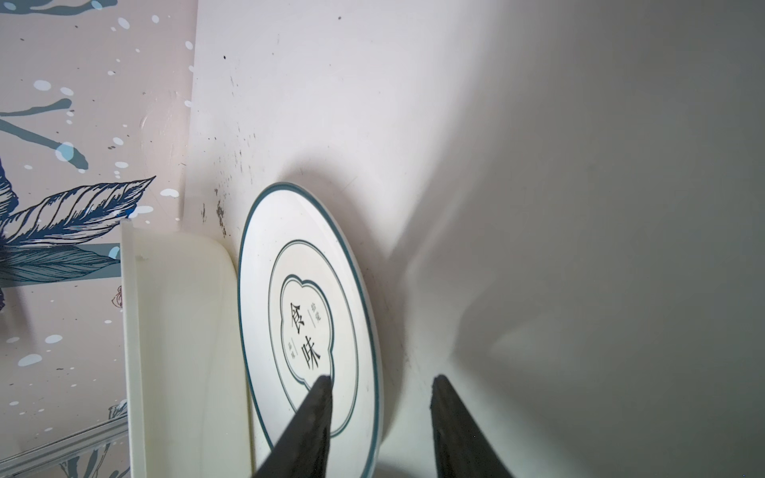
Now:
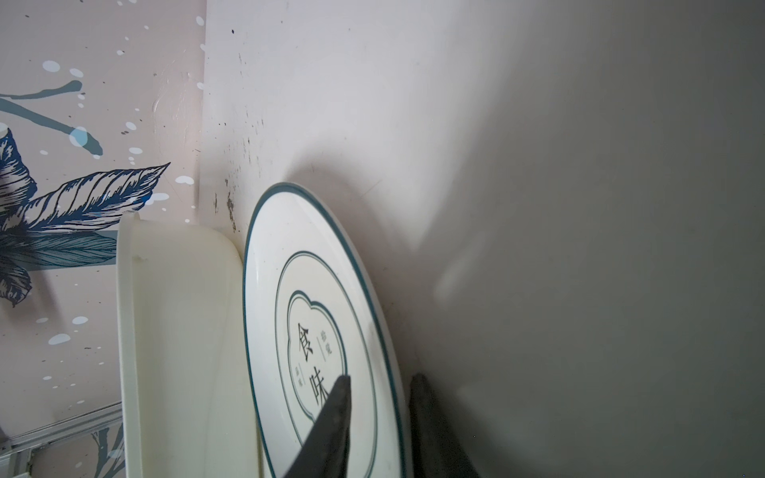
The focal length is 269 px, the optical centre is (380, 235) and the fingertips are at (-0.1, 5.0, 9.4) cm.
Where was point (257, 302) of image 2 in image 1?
[251, 293]
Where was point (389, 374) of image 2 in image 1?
[367, 322]
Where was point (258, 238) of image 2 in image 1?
[253, 235]
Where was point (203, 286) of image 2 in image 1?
[199, 283]
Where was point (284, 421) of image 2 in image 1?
[277, 394]
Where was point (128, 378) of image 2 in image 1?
[133, 367]
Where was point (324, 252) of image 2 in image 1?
[315, 237]
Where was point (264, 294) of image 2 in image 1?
[258, 284]
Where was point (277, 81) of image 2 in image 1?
[269, 101]
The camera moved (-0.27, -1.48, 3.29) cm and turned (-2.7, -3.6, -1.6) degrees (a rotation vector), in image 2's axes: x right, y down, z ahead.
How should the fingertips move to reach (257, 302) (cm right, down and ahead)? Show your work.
Same point in image 1: (251, 293)
Lens distortion: small
Without the rotation = (251, 293) rotated by (2.7, 3.6, 1.6) degrees = (271, 275)
Shift in y = 275 - 302 = -27 px
Pixels from centre = 275 - 235 = 40 px
Depth = (focal length * move down - pixels from centre * move ahead) / shift = (269 * (-1.48) - 40 * 3.29) / (-27) = (-398.12 - 131.6) / (-27) = -529.72 / (-27) = 19.6 cm
Right of the camera: about -9.0 cm
Down from the camera: about 4.6 cm
From the fingertips = (right, down, depth) - fingertips = (-9.0, 4.6, 19.6) - (-0.1, 5.0, 9.4) = (-8.9, -0.4, 10.2) cm
Would the fingertips close on that exact spot? no
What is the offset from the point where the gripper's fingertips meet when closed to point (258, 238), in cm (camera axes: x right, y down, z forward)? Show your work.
Same point in image 1: (253, 235)
Lens distortion: small
Without the rotation = (253, 235) rotated by (2.7, 3.6, 1.6) degrees = (273, 219)
Shift in y = 219 - 238 = -19 px
Pixels from centre = 219 - 235 = -16 px
Depth = (focal length * move down - pixels from centre * move ahead) / shift = (269 * (-1.48) - (-16) * 3.29) / (-19) = (-398.12 - (-52.64)) / (-19) = -345.48 / (-19) = 18.2 cm
Right of the camera = (x - centre x) * depth / focal length = (258 - 380) * 18.2 / 269 = -8.3 cm
Down from the camera = (y - centre y) * depth / focal length = (238 - 235) * 18.2 / 269 = 0.2 cm
From the fingertips = (right, down, depth) - fingertips = (-8.3, 0.2, 18.2) - (-0.1, 5.0, 9.4) = (-8.2, -4.8, 8.8) cm
Would the fingertips close on that exact spot? no
